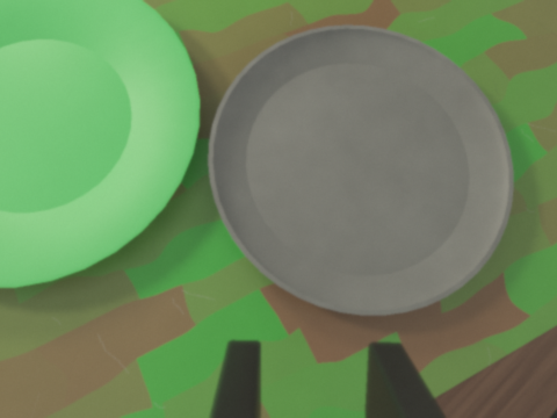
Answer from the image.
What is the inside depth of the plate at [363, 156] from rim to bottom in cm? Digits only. 1.1
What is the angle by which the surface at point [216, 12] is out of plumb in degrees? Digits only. 90
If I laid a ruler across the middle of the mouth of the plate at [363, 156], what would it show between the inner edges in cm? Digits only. 19.8
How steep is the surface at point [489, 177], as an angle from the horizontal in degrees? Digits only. 24
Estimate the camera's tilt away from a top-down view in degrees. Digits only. 15
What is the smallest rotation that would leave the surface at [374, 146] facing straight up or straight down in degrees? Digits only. 0
